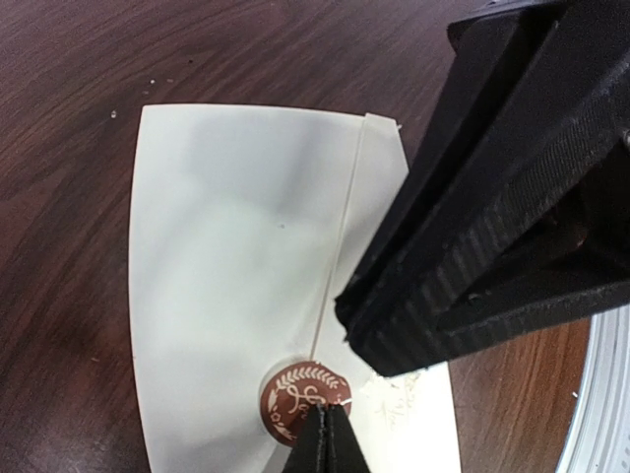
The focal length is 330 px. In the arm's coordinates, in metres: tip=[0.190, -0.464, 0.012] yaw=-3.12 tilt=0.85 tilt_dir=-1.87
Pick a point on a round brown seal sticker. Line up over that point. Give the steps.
Round brown seal sticker: at (307, 383)
Going straight down, the gripper lands at: (321, 416)
Error right in the image ≈ -0.006 m
Error up in the image ≈ 0.011 m
Image right, in the arm's axes = (cos(yaw), sin(yaw)) = (cos(-3.12), sin(-3.12)) = (-1.000, -0.022)
Image up, in the arm's axes = (-sin(yaw), cos(yaw)) = (0.022, -1.000)
Move = error right × image right + error up × image up = -0.006 × (-1.000, -0.022) + 0.011 × (0.022, -1.000) = (0.006, -0.011) m
New position = tip + move = (0.190, -0.464) + (0.006, -0.011) = (0.196, -0.475) m
Length of the move = √(0.006² + (-0.011)²) = 0.013 m
Lined up before the move (within 0.02 m)? 0.013 < 0.02, so yes
